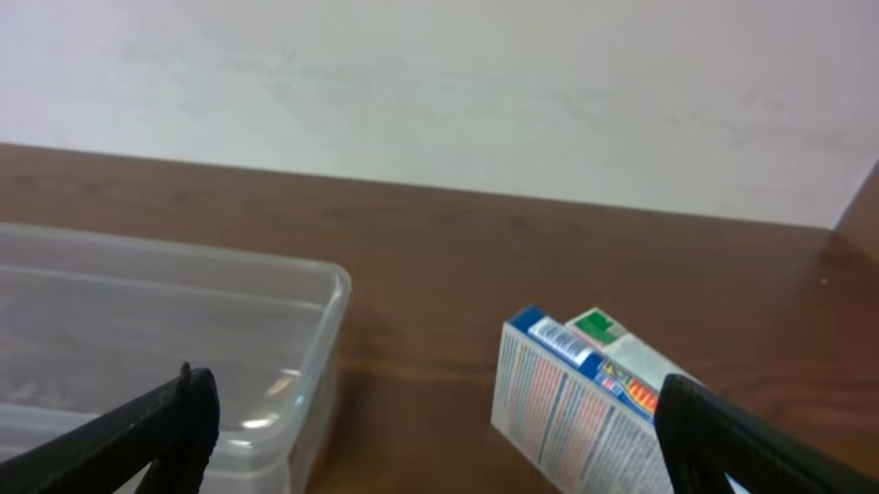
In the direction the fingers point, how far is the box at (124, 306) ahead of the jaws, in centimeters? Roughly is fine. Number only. 20
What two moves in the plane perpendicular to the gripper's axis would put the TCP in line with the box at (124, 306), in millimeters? 226 to the left; 101 down
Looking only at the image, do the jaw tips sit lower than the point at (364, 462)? no
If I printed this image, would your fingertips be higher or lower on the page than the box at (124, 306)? lower
